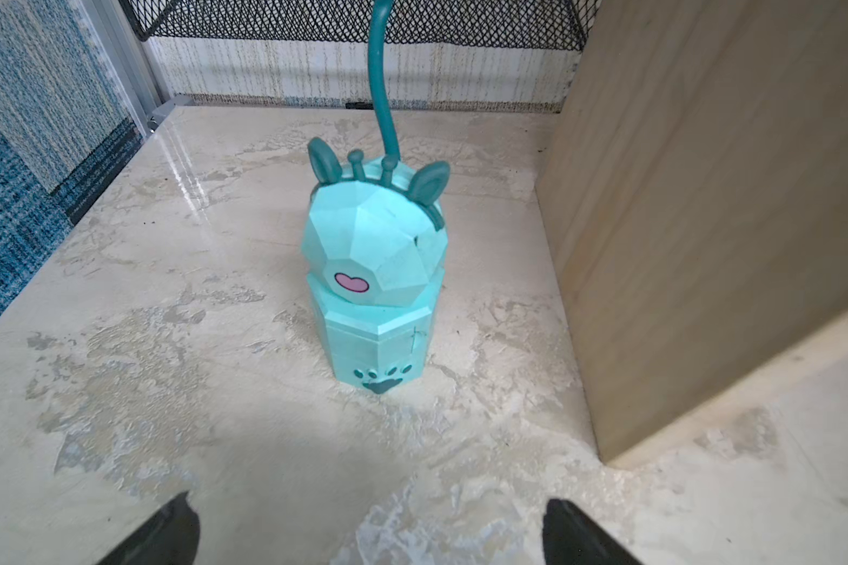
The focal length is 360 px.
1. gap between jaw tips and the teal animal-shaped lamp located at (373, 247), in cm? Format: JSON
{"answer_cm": 7.8}
